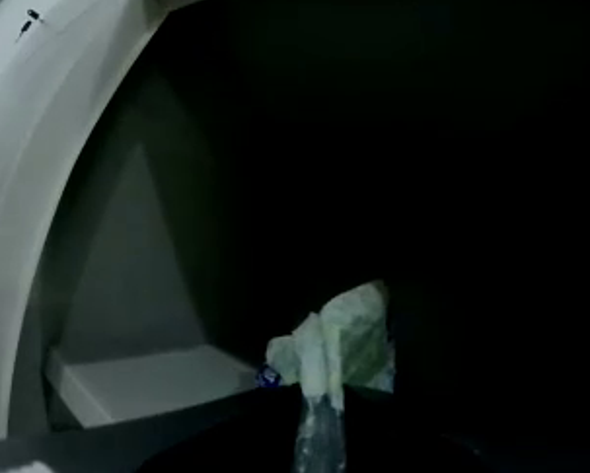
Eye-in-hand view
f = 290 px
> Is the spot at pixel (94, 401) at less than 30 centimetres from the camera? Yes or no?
yes
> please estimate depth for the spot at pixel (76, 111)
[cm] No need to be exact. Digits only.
12
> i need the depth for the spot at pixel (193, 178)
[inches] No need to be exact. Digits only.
8
